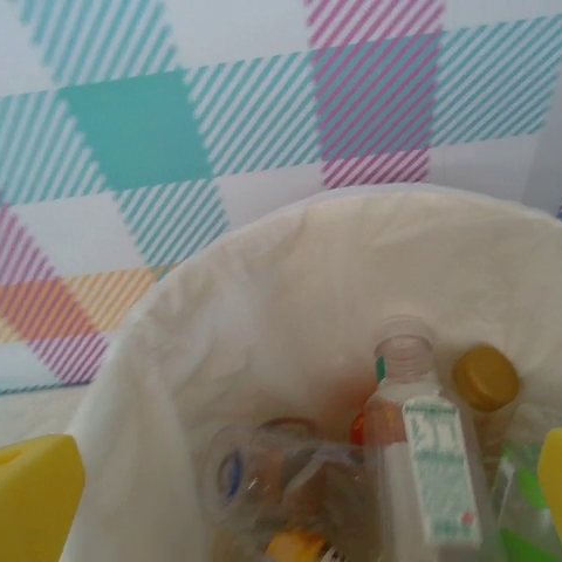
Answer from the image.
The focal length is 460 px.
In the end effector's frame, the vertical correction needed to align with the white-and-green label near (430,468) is 4.9 inches down.
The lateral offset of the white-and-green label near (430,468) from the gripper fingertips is 2.6 inches to the right.
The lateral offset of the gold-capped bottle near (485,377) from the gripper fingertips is 4.5 inches to the right.
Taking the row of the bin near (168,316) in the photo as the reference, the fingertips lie below it.
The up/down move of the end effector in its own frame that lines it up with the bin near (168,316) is 1.7 inches down.
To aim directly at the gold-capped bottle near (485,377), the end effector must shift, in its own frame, down.
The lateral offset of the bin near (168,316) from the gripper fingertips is 2.7 inches to the left.
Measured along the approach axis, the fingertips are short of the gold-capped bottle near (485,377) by 6.5 inches.
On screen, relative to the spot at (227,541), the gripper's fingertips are higher.
